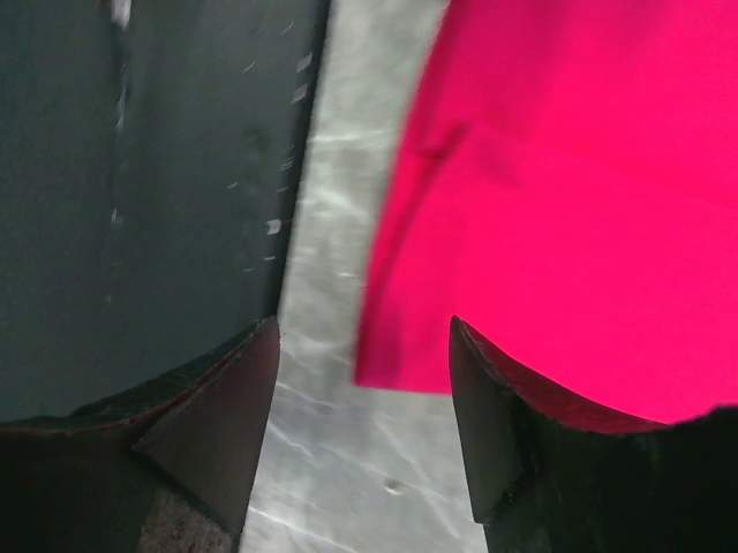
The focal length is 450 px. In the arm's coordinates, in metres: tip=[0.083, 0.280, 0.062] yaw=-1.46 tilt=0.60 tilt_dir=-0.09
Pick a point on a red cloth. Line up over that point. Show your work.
Red cloth: pixel (562, 207)
Where the gripper would land: (352, 283)
Gap right in the picture ≈ 0.091 m
Gap up in the picture ≈ 0.032 m
Picture right, in the arm's axes = (cos(yaw), sin(yaw)) = (cos(-1.46), sin(-1.46)) = (0.111, -0.994)
Picture up, in the arm's axes = (-sin(yaw), cos(yaw)) = (0.994, 0.111)
Move = gap right × picture right + gap up × picture up = 0.091 × (0.111, -0.994) + 0.032 × (0.994, 0.111) = (0.042, -0.087) m
Goal = tip + move = (0.083, 0.280) + (0.042, -0.087) = (0.125, 0.193) m
Length of the move = √(0.042² + (-0.087)²) = 0.097 m
Lined up before moving (within 0.02 m)? 0.097 ≥ 0.02, so no
